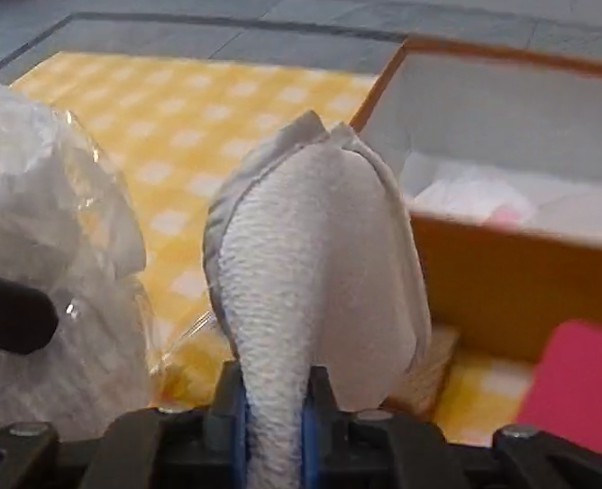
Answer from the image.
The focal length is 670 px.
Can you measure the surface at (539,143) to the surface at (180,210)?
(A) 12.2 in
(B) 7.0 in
A
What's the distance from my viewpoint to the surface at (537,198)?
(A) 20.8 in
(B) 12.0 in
A
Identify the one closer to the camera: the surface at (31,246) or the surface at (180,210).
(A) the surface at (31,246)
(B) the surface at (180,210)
A
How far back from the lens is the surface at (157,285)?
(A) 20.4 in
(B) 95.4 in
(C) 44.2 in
A
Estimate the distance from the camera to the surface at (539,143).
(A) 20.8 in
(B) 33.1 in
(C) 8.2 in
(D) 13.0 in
A
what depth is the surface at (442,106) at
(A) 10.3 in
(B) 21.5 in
B
